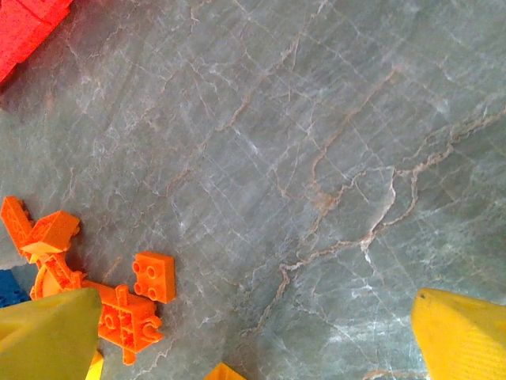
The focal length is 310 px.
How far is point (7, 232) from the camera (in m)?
0.385
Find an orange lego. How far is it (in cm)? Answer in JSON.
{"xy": [153, 268], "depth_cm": 21.3}
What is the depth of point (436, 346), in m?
0.082
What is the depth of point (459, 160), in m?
0.123
